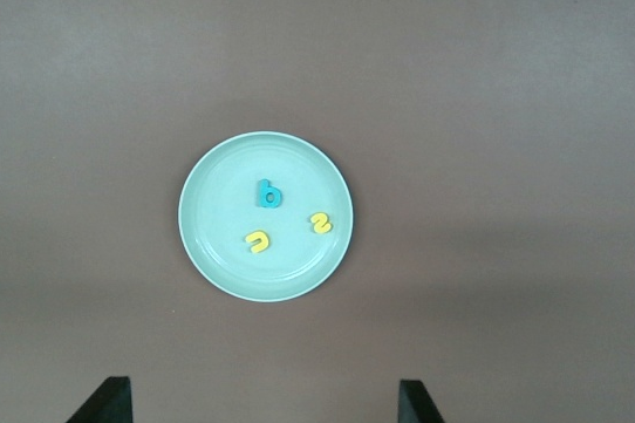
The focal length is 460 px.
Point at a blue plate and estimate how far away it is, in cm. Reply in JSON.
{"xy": [227, 204], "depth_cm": 53.3}
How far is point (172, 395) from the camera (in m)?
0.599
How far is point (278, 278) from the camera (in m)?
0.549
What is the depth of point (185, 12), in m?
0.492
